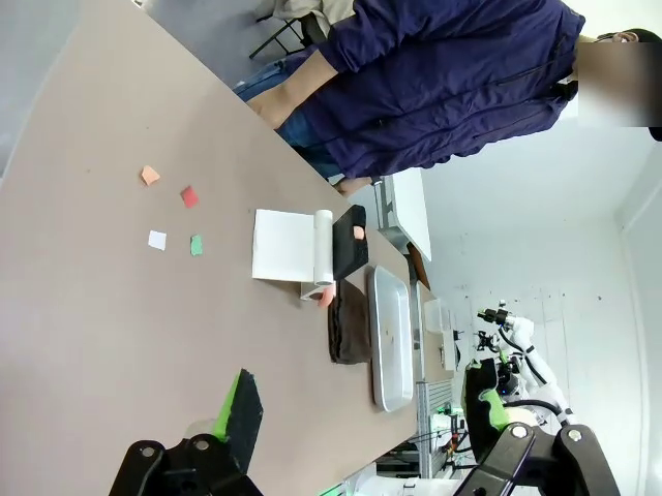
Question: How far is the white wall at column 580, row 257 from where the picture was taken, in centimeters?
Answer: 353.8 centimeters.

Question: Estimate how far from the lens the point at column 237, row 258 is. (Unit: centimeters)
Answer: 47.3 centimeters.

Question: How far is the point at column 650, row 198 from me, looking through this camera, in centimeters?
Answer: 253.9 centimeters.

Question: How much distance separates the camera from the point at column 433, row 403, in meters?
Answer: 2.226 meters.

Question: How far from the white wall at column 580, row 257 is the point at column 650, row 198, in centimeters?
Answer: 115.3 centimeters.

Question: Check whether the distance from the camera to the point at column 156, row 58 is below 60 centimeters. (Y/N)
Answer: Y.

